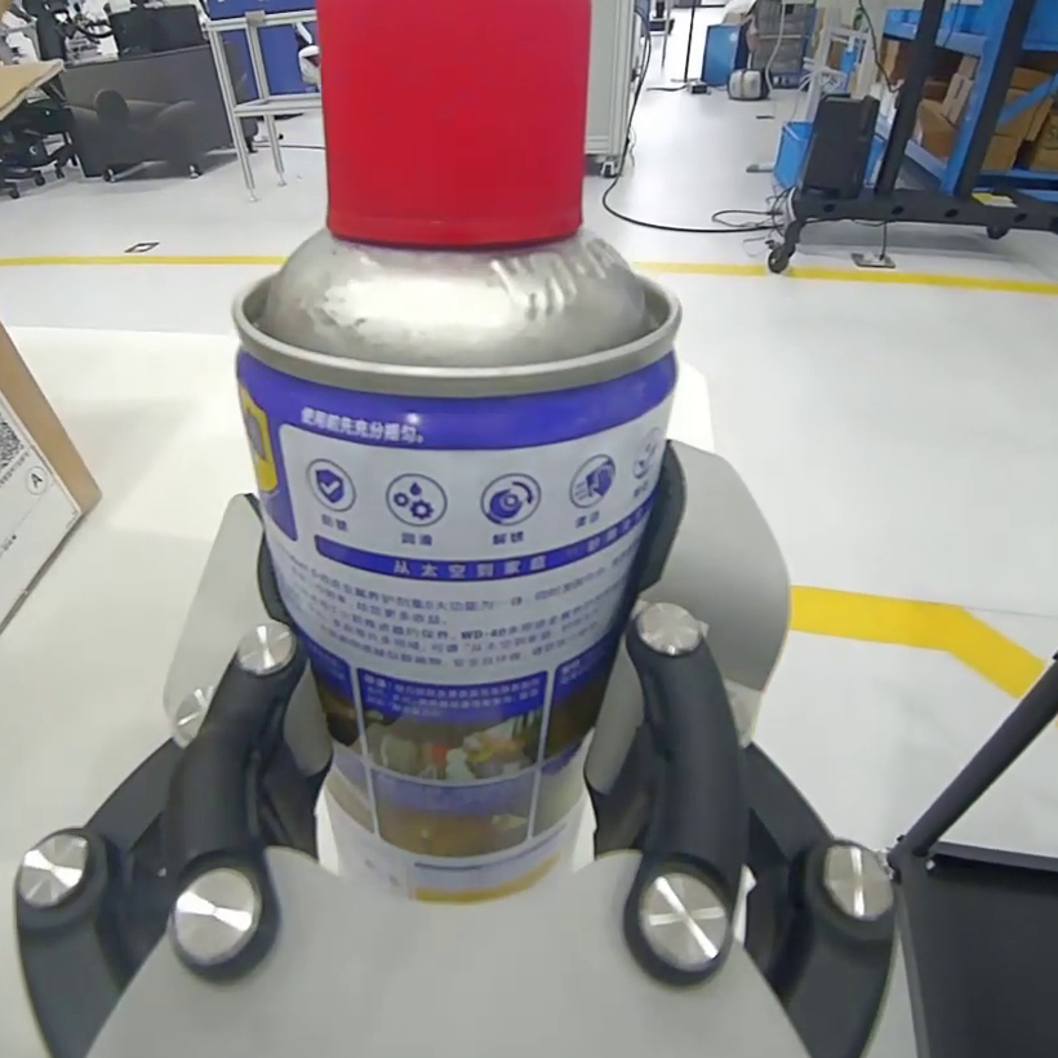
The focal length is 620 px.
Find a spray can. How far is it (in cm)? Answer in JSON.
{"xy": [459, 374], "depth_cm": 6.8}
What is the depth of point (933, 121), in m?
2.181
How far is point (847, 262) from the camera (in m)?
2.008
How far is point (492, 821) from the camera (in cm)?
10.4
